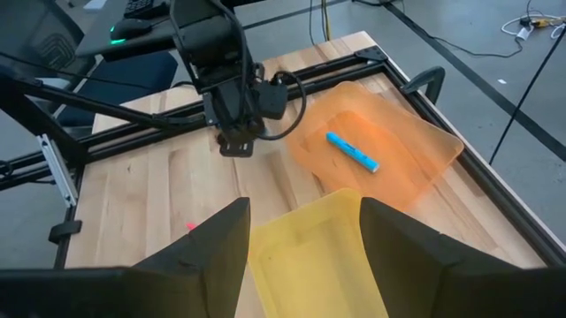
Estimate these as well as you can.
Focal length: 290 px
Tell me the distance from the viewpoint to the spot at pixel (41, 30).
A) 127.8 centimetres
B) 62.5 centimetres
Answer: A) 127.8 centimetres
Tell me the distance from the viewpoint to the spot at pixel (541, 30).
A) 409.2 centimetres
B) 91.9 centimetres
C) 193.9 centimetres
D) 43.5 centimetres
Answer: C) 193.9 centimetres
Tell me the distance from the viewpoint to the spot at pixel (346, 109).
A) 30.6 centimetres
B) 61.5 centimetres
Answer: B) 61.5 centimetres
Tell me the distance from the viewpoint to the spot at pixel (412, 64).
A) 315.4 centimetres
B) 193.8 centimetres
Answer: B) 193.8 centimetres
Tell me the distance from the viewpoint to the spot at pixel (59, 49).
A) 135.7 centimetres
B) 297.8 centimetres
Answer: A) 135.7 centimetres
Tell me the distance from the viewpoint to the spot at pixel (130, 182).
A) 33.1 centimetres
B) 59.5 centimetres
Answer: B) 59.5 centimetres
